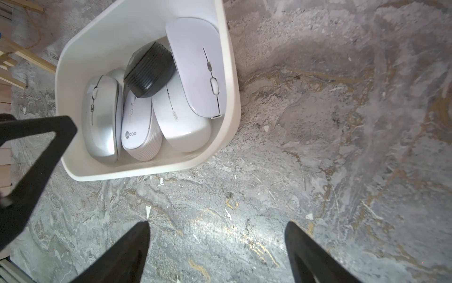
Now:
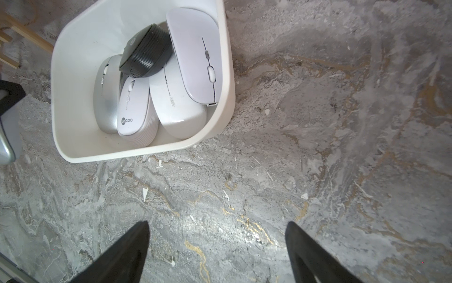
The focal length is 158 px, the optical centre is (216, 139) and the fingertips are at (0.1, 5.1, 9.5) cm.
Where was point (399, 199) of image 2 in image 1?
[413, 222]
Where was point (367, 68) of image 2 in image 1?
[370, 81]
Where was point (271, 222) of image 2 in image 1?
[275, 243]
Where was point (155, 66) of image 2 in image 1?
[157, 84]
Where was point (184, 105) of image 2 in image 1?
[187, 119]
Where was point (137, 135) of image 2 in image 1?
[141, 149]
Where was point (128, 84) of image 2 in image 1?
[130, 96]
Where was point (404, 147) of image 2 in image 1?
[415, 164]
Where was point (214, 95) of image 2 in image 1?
[218, 108]
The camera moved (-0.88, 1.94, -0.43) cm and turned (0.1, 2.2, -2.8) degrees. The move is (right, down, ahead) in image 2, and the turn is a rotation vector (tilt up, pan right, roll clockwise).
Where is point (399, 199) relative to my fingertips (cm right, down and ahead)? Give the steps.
Match in image 1: (413, 222)
Lens distortion: small, but non-square pixels can throw off triangulation
Estimated depth ≈ 13.0 cm
Right of the camera ≈ 15.1 cm
Down from the camera ≈ 4.6 cm
From the fingertips = (right, down, depth) - fingertips = (15.1, 4.6, 13.0) - (0.1, 5.1, 9.5) = (15.0, -0.5, 3.5) cm
Is that point where the fingertips would close? no
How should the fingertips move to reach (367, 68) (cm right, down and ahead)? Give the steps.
Match in image 1: (370, 81)
Lens distortion: small, but non-square pixels can throw off triangulation
Estimated depth ≈ 14.0 cm
Right of the camera ≈ 13.4 cm
Down from the camera ≈ -5.8 cm
From the fingertips = (right, down, depth) - fingertips = (13.4, -5.8, 14.0) - (0.1, 5.1, 9.5) = (13.3, -10.9, 4.5) cm
Is that point where the fingertips would close? no
